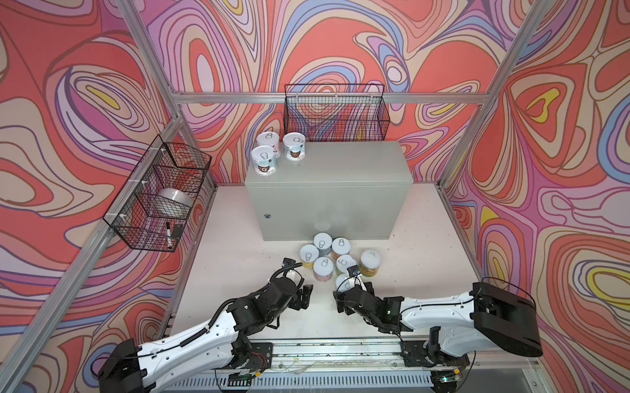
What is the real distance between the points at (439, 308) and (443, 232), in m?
0.622
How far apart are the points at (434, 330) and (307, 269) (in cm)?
45.6
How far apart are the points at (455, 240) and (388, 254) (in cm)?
30.8
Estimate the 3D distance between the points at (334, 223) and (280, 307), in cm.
46.8
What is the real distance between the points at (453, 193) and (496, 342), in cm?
88.2
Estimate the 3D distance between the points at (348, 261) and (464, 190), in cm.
66.8
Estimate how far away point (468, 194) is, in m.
1.082
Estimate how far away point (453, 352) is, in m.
0.610
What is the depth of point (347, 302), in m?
0.656
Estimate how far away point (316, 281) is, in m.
0.906
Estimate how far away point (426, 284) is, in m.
0.873
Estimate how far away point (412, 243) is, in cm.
101.7
